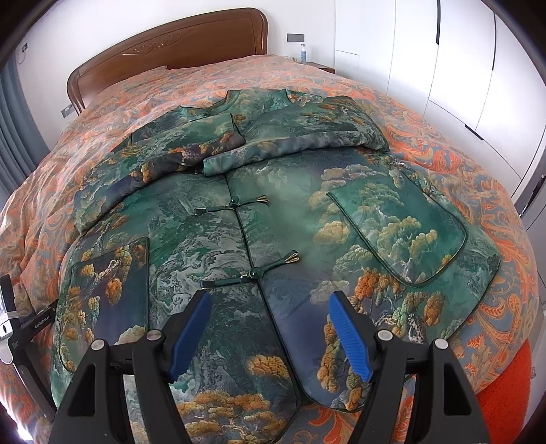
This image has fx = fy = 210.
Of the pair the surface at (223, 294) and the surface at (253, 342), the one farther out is the surface at (223, 294).
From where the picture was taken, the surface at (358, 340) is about 0.071 metres away.
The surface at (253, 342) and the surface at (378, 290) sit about 0.108 metres from each other.
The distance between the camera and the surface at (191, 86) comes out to 0.746 metres.
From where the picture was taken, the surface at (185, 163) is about 0.280 metres away.
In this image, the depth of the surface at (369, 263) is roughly 0.169 metres.
